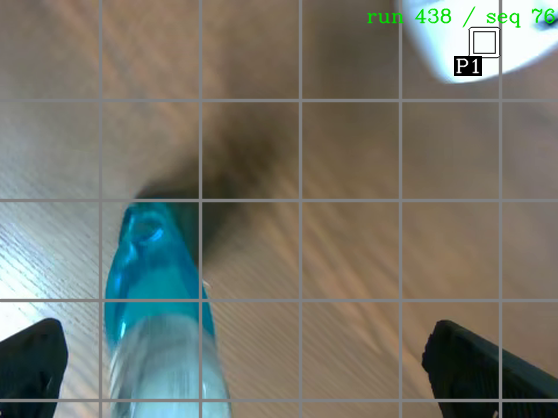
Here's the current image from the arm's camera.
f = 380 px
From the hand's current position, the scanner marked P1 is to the right.
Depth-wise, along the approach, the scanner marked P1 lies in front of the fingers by 8 in.
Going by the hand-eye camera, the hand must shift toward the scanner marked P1 up.
